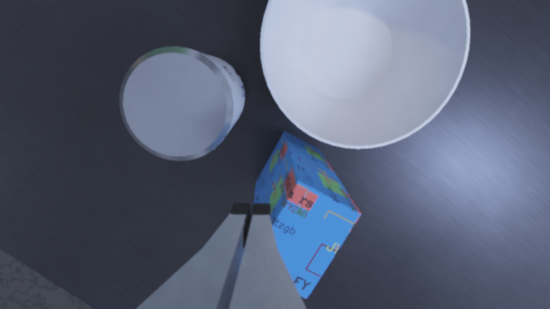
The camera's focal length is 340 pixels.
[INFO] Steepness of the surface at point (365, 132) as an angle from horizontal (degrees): 68 deg
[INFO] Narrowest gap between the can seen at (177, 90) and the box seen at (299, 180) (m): 0.045 metres
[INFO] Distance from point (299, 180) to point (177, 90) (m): 0.099 metres
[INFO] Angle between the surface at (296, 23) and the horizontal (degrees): 49 deg
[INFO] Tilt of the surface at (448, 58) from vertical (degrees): 16 deg
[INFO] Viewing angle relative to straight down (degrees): 13 deg
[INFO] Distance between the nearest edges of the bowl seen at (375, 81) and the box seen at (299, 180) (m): 0.014 metres
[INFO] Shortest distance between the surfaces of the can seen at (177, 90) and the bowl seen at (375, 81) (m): 0.023 metres
